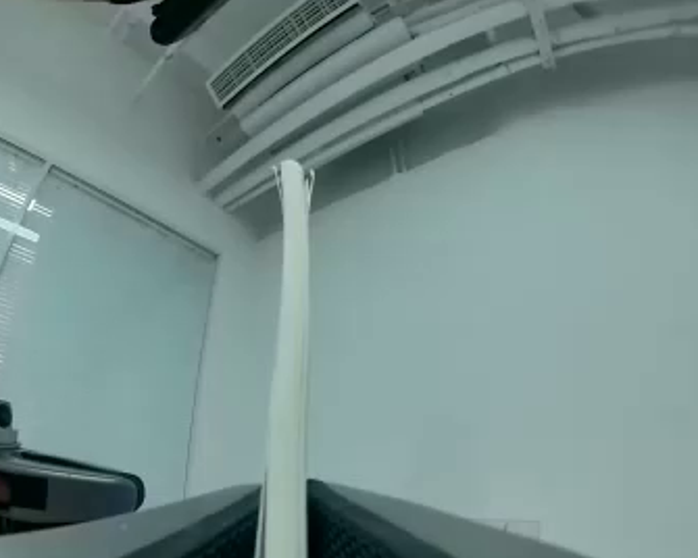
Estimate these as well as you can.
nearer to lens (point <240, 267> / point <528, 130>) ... point <528, 130>
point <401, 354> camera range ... 1.20 meters
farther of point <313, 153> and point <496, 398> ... point <313, 153>
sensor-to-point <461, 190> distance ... 1.38 meters
